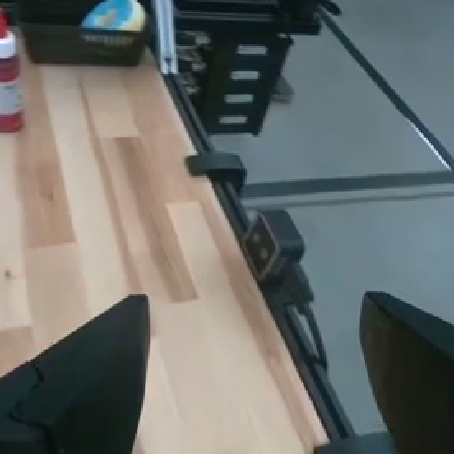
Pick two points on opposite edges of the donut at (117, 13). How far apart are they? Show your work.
Actual span ≈ 6.4 cm
Edges: (89, 13), (143, 13)
Span in pixels = 143 - 89 = 54 px
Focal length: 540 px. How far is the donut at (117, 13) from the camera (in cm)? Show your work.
Depth = focal length * actual span / span in pixels = 540 * 6.4 / 54 = 64.0 cm
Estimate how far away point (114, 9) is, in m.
0.630
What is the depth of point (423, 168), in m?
2.186
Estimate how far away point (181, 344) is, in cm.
40.7
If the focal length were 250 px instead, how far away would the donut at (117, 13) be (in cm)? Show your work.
Depth = focal length * actual span / span in pixels = 250 * 6.4 / 54 = 29.6 cm
